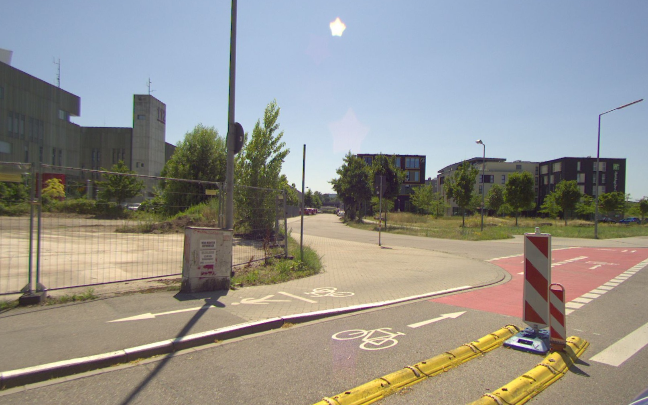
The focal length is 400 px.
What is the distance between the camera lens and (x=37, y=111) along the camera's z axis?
240 ft

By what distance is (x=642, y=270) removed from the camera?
11.4 m

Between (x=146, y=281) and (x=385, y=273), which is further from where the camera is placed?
(x=385, y=273)

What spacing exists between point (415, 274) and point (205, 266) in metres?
5.44

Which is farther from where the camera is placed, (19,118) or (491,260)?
(19,118)

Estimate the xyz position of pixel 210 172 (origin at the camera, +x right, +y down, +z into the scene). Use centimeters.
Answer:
(-1039, -267, 3630)

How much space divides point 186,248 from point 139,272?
2.73 meters

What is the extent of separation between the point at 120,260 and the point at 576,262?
14.0 metres

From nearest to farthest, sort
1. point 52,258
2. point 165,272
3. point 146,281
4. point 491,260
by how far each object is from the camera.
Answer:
1. point 146,281
2. point 165,272
3. point 52,258
4. point 491,260

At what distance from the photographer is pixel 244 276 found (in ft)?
26.2

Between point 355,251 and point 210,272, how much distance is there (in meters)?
8.75

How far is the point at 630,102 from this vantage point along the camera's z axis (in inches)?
1044

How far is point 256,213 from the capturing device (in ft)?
66.9

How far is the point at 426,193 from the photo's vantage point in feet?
230

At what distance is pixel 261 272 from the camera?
8.52 metres

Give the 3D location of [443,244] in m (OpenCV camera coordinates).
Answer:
(5.75, 1.96, 19.19)

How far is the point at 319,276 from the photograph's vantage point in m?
9.08

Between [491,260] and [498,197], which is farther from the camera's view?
[498,197]

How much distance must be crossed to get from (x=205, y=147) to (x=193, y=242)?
3173 cm

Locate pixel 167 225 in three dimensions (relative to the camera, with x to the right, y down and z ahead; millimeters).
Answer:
(-8361, 1211, 21067)

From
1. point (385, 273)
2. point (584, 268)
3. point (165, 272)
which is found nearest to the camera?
point (165, 272)

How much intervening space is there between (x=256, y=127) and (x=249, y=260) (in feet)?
30.9

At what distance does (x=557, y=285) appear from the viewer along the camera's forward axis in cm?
888
